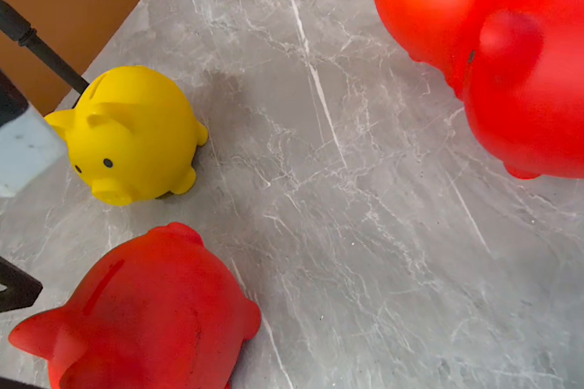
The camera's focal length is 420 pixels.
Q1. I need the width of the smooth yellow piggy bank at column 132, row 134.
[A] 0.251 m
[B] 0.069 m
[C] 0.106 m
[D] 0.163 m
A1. [C]

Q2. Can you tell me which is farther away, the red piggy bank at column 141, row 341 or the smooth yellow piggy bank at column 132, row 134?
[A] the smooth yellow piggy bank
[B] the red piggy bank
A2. [A]

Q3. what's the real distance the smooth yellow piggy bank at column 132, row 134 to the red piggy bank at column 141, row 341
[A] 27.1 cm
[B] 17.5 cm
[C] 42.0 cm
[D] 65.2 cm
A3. [B]

